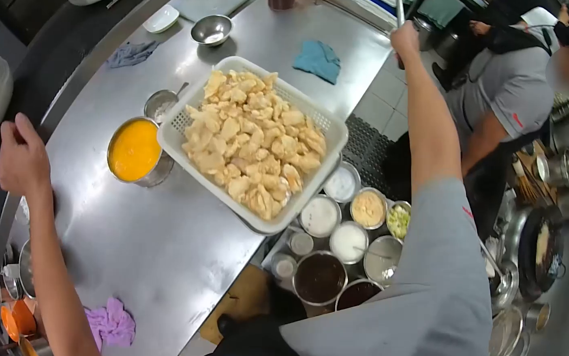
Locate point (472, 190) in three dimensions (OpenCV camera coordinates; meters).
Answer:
(1.026, 0.065, 1.077)

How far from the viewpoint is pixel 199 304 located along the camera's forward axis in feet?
2.10

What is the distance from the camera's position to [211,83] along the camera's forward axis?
64.9 centimetres

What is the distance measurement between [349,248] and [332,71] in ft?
1.87

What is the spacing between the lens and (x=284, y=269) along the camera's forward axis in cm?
56.4

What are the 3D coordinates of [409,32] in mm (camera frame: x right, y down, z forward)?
(300, -347, 467)

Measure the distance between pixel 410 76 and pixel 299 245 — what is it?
47.1 centimetres

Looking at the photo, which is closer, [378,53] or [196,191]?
[196,191]

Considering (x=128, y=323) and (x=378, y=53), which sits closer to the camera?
(x=128, y=323)

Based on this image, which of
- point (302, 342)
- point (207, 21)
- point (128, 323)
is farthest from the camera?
point (207, 21)

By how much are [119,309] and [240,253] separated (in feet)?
1.53

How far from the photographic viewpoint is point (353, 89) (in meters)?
0.83

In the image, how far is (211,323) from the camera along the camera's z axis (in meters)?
1.32

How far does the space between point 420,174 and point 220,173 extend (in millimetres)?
462

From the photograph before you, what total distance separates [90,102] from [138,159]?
14.80 inches

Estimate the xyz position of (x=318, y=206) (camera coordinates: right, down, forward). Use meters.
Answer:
(0.098, 0.081, 0.715)

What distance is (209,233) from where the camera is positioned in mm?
705

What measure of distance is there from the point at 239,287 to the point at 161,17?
151.7 centimetres

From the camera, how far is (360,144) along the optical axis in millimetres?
1696

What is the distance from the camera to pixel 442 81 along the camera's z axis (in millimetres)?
1840

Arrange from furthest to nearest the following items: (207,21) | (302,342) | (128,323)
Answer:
(207,21) > (128,323) > (302,342)

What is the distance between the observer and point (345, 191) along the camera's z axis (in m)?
0.75
